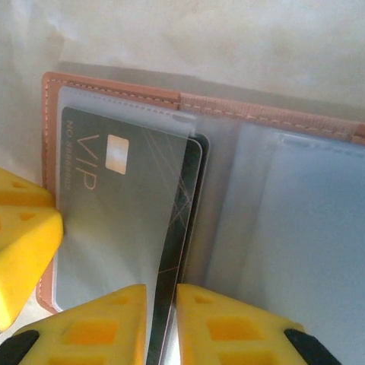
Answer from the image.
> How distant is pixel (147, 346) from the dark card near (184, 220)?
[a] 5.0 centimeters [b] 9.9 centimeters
a
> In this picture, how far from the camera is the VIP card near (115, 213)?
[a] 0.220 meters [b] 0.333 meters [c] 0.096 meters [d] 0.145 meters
c
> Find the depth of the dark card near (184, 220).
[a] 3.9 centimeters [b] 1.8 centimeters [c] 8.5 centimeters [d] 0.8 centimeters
c
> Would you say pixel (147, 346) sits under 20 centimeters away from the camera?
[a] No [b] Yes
b
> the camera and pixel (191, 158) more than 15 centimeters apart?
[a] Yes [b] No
b
